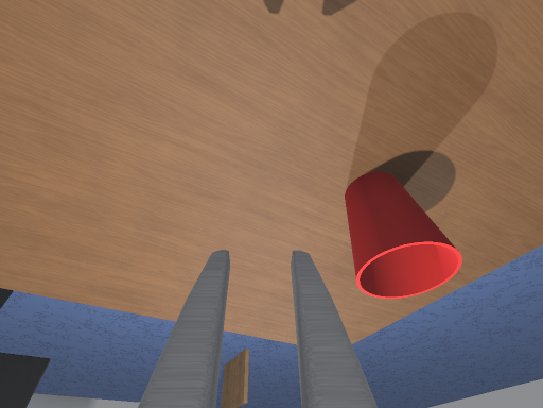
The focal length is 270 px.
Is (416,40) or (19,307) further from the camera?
(19,307)

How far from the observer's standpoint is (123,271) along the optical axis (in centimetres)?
42.0

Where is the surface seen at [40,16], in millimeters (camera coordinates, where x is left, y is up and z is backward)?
(167, 136, -198)

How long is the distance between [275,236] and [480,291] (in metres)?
2.04

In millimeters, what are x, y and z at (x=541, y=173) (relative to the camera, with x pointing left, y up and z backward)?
(-305, 34, -309)

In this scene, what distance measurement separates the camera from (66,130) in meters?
0.26

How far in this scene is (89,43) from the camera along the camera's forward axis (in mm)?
210

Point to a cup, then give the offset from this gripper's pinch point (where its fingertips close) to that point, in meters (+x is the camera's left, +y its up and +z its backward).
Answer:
(390, 228), offset (-0.105, -0.001, -0.130)

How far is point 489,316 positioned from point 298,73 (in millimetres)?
2611

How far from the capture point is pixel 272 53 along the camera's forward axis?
0.22 m

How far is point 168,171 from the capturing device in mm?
294

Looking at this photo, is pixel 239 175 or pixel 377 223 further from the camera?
pixel 239 175

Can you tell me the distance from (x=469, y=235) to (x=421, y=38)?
0.29 meters

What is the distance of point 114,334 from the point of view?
2.10m

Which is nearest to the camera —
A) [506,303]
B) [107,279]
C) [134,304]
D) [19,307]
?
[107,279]

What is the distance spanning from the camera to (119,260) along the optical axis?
40.1cm

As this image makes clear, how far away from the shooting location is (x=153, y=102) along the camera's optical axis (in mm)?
243

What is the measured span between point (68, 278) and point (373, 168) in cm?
47.7
